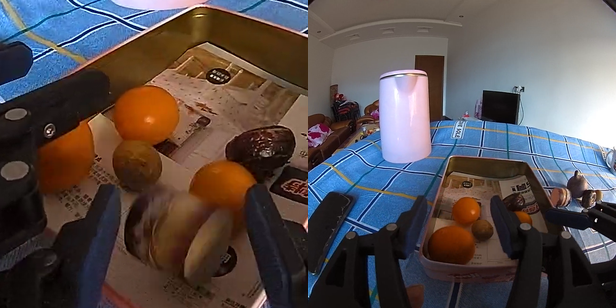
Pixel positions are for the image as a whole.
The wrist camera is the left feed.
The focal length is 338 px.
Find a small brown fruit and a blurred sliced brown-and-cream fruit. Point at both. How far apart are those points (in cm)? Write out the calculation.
Small brown fruit: pixel (137, 164), depth ≈ 16.7 cm
Blurred sliced brown-and-cream fruit: pixel (177, 236), depth ≈ 11.5 cm
Difference across the image ≈ 2.7 cm
Depth difference = 16.7 - 11.5 = 5.2 cm
Straight-line distance = √(difference across the image² + depth difference²) = √(2.7² + 5.2²) = 5.9 cm
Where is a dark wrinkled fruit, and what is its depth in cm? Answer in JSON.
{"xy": [262, 146], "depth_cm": 15.9}
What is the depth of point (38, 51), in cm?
29.7
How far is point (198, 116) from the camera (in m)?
0.225
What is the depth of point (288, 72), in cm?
24.6
